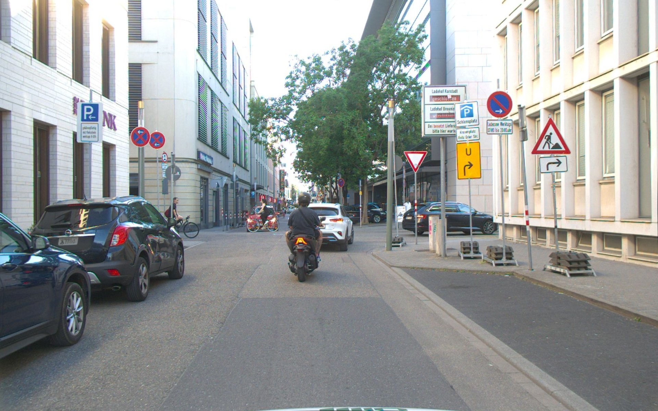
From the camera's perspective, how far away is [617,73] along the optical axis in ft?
40.1

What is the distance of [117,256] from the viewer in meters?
8.31

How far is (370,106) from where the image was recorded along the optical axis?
38.0m

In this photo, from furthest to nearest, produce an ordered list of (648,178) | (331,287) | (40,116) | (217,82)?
1. (217,82)
2. (40,116)
3. (648,178)
4. (331,287)

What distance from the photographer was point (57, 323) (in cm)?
583

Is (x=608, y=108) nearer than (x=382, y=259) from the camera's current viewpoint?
Yes

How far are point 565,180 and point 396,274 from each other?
5700mm

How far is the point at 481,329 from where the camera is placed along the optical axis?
271 inches

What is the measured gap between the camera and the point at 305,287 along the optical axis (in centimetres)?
1016

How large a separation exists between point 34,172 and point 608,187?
14.2 m

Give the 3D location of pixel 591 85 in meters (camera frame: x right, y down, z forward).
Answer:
(6.19, -2.69, 13.33)

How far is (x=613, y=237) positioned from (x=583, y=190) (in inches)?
65.8

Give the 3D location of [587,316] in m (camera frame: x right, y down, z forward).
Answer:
(3.34, 1.44, 7.30)

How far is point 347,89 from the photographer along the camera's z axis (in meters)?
33.8

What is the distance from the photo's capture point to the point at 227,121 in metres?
49.4

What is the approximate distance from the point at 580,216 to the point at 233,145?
43.3 m

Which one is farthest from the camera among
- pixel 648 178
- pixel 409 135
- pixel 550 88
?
pixel 409 135

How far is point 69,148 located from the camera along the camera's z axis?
16162 millimetres

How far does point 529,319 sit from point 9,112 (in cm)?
1226

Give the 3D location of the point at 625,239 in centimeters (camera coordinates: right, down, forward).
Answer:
(643, 80, 1223)

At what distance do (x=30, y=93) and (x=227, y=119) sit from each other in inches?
1408

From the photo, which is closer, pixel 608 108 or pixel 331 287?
pixel 331 287

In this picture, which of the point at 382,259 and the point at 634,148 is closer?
the point at 634,148
